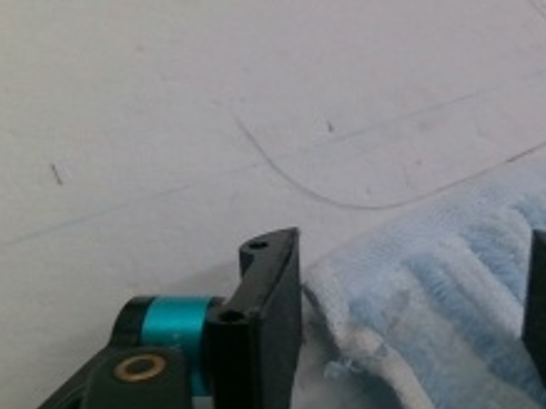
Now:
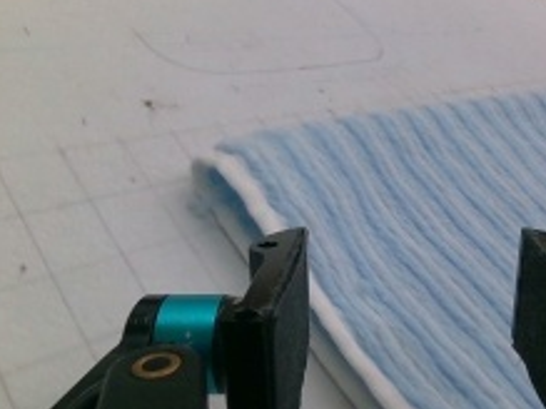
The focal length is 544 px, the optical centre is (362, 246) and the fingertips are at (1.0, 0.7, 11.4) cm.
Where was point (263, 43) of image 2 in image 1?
[444, 113]
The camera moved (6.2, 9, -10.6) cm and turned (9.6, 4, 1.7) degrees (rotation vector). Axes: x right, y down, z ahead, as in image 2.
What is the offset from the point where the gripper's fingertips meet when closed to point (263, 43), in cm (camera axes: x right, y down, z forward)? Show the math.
Match in image 1: (444, 113)
Lens distortion: small
Corrected for the turn = (444, 113) rotated by (-9.6, -4, -1.7) degrees = (401, 206)
Parallax in y = 206 - 43 = 163 px
Pixels from centre = 206 - 246 = -40 px
Depth = (focal length * move down - pixels from centre * move ahead) / parallax = (544 * 9 - (-40) * (-10.6)) / 163 = (4896 - 424) / 163 = 4472 / 163 = 27.4 cm
Right of the camera = (x - centre x) * depth / focal length = (263 - 362) * 27.4 / 544 = -5.0 cm
Down from the camera = (y - centre y) * depth / focal length = (43 - 246) * 27.4 / 544 = -10.2 cm
Offset = (right, down, depth) - fingertips = (-5.0, -10.2, 27.4) - (1.0, 0.7, 11.4) = (-6.0, -10.9, 16.0) cm
Between the fingers? no
